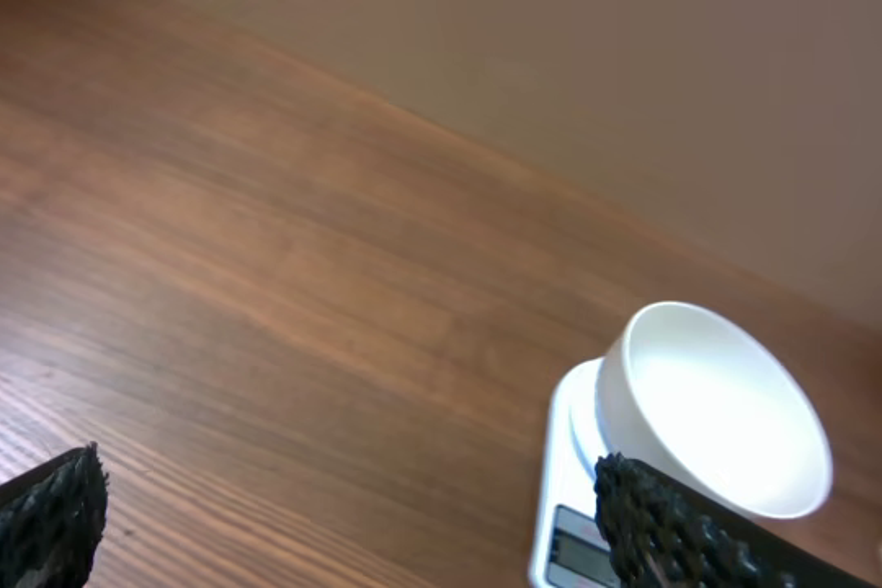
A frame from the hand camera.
- What's the distance from my viewpoint to the scale located at [570, 549], in centimetres? Digits only.
= 36.8
- For alignment with the scale located at [570, 549], would you move the gripper left or right?
= right
